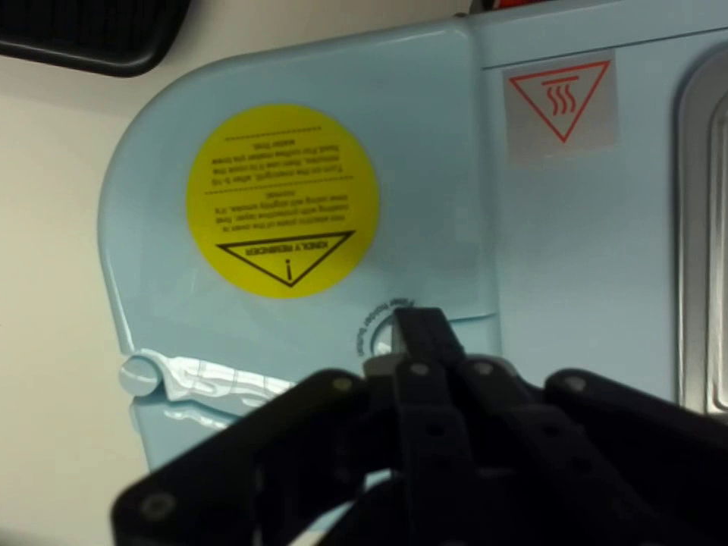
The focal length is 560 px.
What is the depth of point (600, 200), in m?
0.184
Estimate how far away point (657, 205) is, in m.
0.184
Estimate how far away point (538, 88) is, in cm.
17.7
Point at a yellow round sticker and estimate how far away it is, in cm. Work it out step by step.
Location: (283, 201)
Edge pixels: (282, 105), (282, 298)
Apparent span = 298 − 105 = 193 px
Actual span ≈ 6.4 cm
Depth = focal length × actual span / apparent span = 560 × 6.4 / 193 = 18.6 cm
